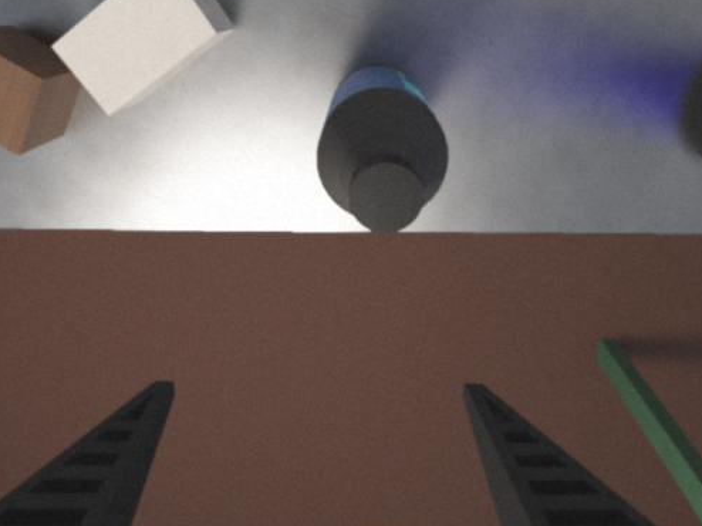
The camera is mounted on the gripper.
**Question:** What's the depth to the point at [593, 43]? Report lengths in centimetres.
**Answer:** 33.5 cm.

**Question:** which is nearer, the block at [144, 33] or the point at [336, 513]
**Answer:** The block at [144, 33].

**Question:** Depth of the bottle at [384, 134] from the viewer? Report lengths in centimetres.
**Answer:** 21.9 cm.

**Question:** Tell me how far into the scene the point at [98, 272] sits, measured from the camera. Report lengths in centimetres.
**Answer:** 133.6 cm.

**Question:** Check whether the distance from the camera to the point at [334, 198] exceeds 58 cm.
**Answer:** Nope.

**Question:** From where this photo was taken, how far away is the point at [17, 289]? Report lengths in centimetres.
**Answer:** 136.7 cm.

